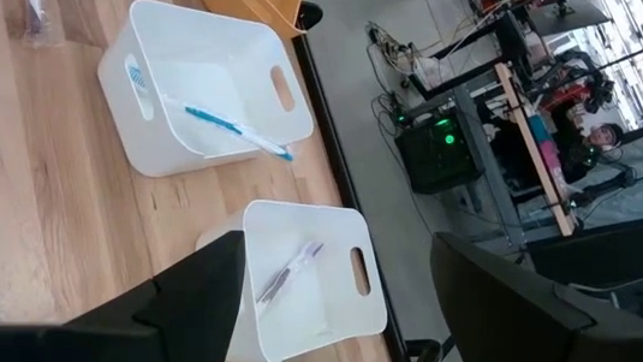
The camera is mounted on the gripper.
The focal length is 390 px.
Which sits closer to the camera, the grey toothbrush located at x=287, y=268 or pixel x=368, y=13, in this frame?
The grey toothbrush located at x=287, y=268, it seems.
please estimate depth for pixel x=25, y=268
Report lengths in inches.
About 10.1 inches from the camera.
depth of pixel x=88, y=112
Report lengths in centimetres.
Estimated at 32.8 centimetres.
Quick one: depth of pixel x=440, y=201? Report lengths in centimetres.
I'd say 348.0 centimetres.
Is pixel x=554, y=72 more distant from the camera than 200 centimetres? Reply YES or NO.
YES
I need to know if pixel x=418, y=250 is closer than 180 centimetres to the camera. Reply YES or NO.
NO
